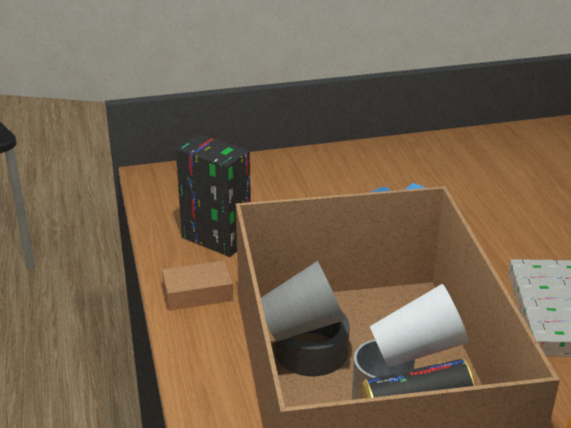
**Question:** what is distance of the box located at column 197, row 284 to the camera
**Answer:** Approximately 1.34 m.

**Question:** What's the z-distance of the cup located at column 420, row 328 from the camera?
**Answer:** About 1.08 m.

**Question:** What is the distance between the camera and the point at column 460, row 158?
**Answer:** Looks like 1.72 m.

**Question:** How much extra distance from the camera does the point at column 312, row 143 have compared with the point at column 550, row 299?
**Answer:** The point at column 312, row 143 is 0.44 m farther back.

**Question:** Give an estimate of the distance between the cup located at column 420, row 328 and the box located at column 197, row 284.
**Answer:** approx 0.39 m

**Question:** From the camera's point of view, is the point at column 286, row 50 or the point at column 434, row 240 farther away?
**Answer:** My answer is the point at column 286, row 50.

**Question:** Where along the depth axis is the point at column 260, row 344, counting from the camera?
**Answer:** 1.08 m from the camera.

